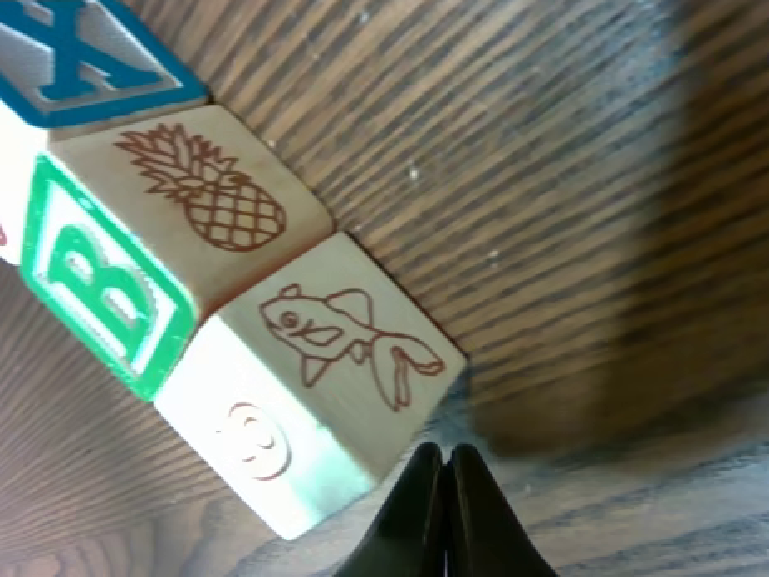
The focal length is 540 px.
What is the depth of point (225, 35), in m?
0.085
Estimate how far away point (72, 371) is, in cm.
16.4
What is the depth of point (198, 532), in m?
0.174
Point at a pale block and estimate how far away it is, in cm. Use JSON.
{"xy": [44, 67], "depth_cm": 7.3}
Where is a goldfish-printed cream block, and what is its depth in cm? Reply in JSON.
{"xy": [318, 371], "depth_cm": 7.1}
